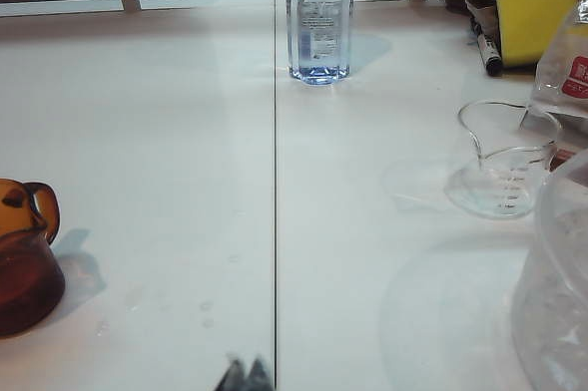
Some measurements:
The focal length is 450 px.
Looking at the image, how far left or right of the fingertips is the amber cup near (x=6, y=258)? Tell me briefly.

Approximately 5.0 in left.

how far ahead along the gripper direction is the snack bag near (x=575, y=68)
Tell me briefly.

Approx. 11.0 in.

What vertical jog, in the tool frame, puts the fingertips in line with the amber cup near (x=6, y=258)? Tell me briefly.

Move the gripper 2.2 in down.

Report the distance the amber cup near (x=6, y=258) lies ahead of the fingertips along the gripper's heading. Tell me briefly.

4.0 in.

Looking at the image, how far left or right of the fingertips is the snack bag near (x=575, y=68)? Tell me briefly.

Probably 8.5 in right.

